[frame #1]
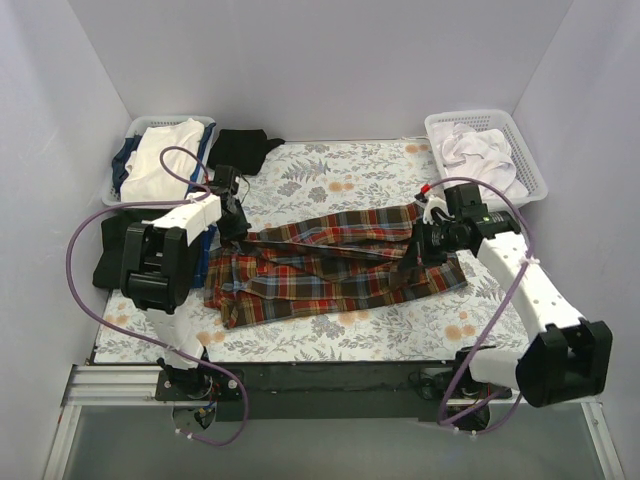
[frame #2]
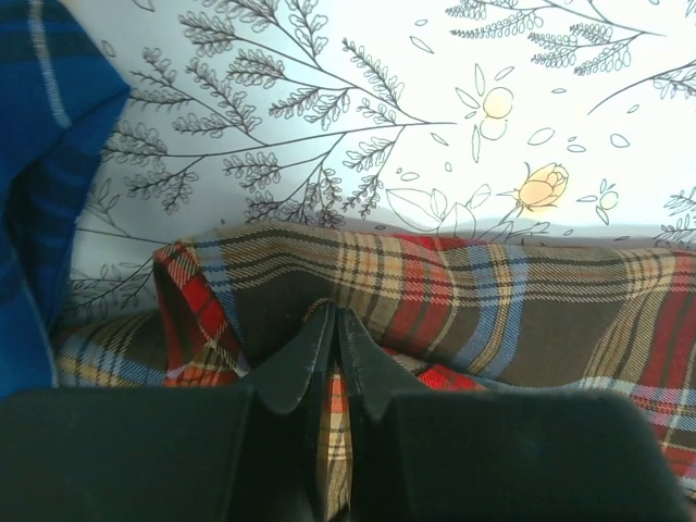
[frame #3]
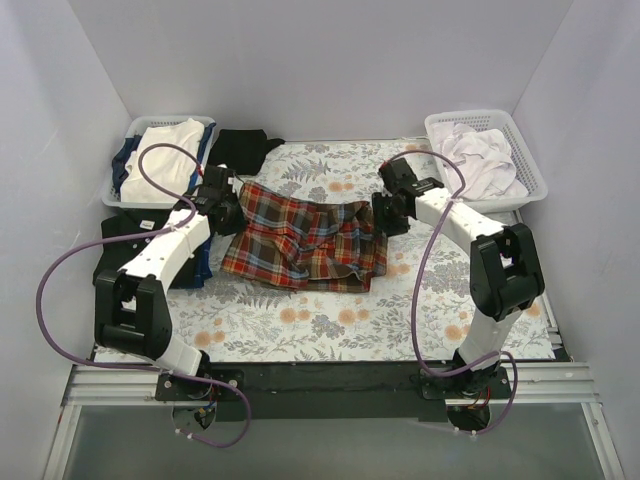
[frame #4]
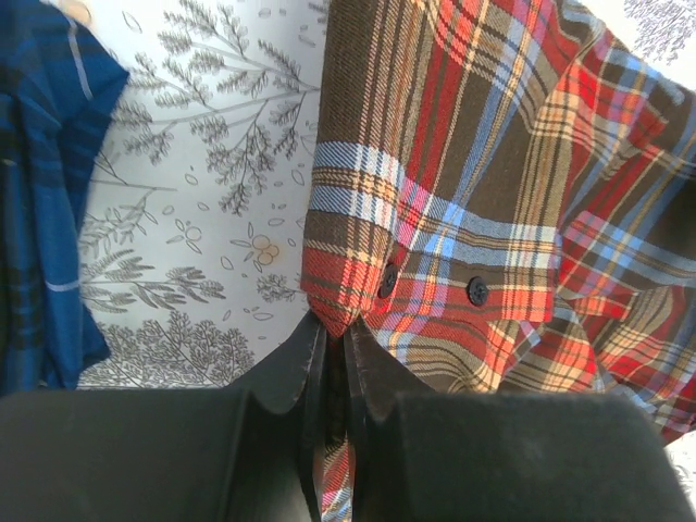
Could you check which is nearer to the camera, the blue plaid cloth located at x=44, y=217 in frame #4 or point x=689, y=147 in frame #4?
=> the blue plaid cloth located at x=44, y=217 in frame #4
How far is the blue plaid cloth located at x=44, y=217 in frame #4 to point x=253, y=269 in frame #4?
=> 4.1 inches
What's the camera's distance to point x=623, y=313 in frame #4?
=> 12.0 inches
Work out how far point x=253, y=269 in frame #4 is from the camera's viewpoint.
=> 9.7 inches
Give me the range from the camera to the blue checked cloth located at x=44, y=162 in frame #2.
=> 4.8 inches
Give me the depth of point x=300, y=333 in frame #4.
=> 4.5 inches
